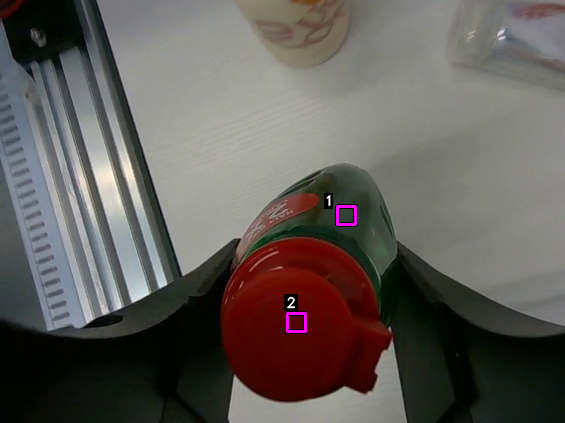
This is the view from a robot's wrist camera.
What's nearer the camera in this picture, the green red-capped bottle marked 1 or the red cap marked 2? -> the red cap
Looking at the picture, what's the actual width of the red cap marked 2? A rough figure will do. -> ~32 mm
